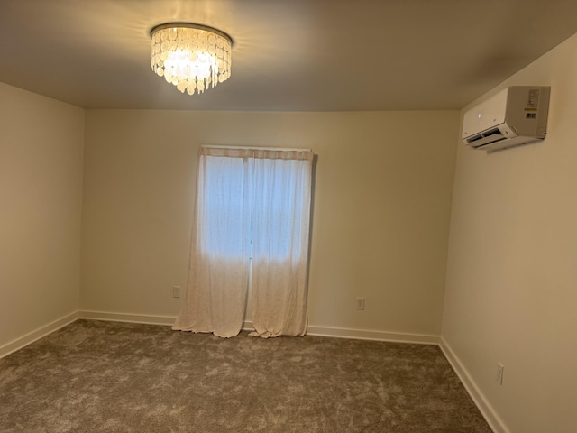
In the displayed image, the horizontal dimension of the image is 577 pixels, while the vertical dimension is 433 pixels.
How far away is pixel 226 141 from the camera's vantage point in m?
3.65

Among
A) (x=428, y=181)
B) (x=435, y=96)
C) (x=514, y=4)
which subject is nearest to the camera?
(x=514, y=4)

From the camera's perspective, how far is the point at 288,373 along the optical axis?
2.88 meters

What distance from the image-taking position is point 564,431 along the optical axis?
62.8 inches

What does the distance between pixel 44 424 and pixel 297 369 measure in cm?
176

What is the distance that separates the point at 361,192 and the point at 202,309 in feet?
6.69

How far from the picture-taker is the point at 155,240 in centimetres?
379

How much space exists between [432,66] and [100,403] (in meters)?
3.06

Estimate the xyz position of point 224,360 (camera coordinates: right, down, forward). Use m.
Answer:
(-0.56, 1.25, 3.06)

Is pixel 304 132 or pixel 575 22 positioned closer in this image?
pixel 575 22

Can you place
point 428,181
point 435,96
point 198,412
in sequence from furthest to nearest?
1. point 428,181
2. point 435,96
3. point 198,412

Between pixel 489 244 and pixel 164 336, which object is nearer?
pixel 489 244

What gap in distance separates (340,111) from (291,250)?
146cm

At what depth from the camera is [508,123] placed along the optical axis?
1.90 m

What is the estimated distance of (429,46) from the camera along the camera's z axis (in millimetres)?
1846

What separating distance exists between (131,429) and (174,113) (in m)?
2.85

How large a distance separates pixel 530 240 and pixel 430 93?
1.38 meters

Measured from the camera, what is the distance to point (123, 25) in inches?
67.8

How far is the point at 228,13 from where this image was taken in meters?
1.58

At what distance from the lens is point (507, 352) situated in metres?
2.15

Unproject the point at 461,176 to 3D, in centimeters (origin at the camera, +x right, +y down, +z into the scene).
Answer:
(157, -36, 320)

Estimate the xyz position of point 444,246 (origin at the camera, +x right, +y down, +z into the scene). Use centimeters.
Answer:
(153, 30, 346)

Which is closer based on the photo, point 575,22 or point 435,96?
point 575,22
